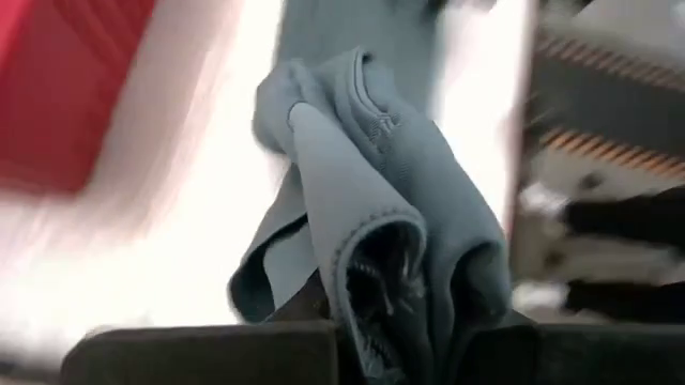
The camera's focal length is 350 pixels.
Depth of the point at <65, 30> from the viewer? Report lengths in millimeters. A rough figure will do. Answer in JSON.

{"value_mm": 288}

Does the point at <130, 151> or the point at <465, 137> sit farther from the camera? Answer in JSON.

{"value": "point at <465, 137>"}

Range to the point at <318, 306>? Report lengths in millimeters. A rough figure will do. Answer in JSON.

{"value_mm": 67}

The point at <374, 313> further away than the point at <160, 320>? Answer in JSON.

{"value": false}

So how far away from us is the point at <168, 324> in this picture? Report lengths in millimeters. A rough figure will do. Answer in JSON.

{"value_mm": 390}

Estimate the distance that separates the point at <130, 151> and the point at <65, 30>. Report lengths in millimeters. A rough figure will do. Answer in JSON.

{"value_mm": 160}

